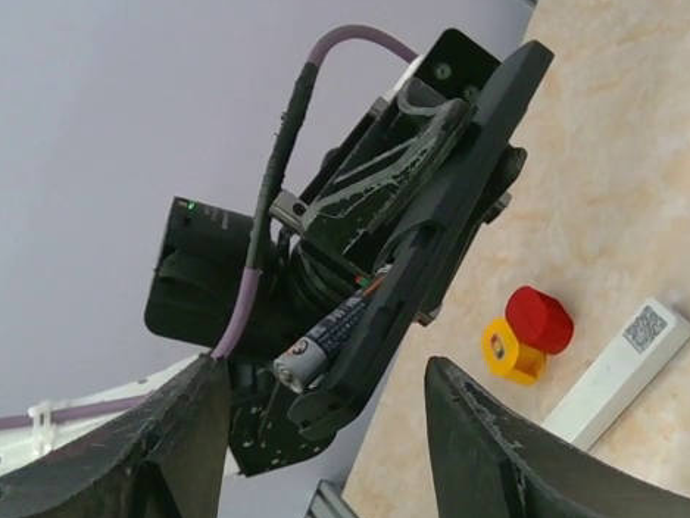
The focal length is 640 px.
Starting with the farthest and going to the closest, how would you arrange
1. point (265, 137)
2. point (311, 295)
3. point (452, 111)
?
point (265, 137), point (311, 295), point (452, 111)

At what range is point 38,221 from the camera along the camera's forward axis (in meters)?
0.695

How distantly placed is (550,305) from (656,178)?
0.134 meters

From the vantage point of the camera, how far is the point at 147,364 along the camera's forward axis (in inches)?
29.18

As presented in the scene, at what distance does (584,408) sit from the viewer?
467 mm

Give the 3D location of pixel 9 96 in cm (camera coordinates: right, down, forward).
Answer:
(-35.9, -17.3, 67.9)

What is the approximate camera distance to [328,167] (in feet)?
0.889

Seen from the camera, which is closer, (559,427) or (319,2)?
(559,427)

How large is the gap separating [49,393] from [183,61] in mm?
409

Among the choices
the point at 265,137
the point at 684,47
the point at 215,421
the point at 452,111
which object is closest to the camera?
the point at 215,421

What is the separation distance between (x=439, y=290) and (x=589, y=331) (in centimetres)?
33.7

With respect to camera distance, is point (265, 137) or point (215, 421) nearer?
point (215, 421)

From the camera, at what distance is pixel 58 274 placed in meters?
0.705

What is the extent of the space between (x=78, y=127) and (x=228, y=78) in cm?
17.9

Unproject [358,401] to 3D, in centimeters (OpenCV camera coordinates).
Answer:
(0.3, 3.2, 14.2)

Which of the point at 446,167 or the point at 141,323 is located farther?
the point at 141,323

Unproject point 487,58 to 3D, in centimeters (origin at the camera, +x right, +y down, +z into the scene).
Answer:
(7.1, -9.9, 31.9)

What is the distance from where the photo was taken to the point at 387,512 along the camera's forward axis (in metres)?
0.672

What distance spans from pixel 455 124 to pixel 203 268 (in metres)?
0.175

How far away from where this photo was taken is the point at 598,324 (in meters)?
0.518

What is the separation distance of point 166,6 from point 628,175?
20.75 inches

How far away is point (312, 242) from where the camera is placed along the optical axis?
0.248m

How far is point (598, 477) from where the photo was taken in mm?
80
